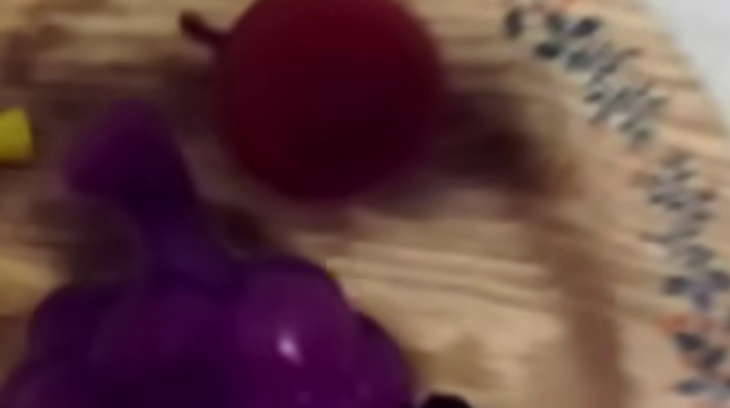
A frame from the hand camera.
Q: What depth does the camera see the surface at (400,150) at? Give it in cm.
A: approximately 17.4 cm
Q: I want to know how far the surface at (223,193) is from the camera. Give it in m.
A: approximately 0.201 m
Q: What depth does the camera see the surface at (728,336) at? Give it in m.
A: approximately 0.199 m
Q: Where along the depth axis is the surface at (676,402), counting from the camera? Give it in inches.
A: approximately 7.8 in
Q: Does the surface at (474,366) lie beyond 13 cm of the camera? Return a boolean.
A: true
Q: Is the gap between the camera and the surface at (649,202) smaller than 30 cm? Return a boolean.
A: true
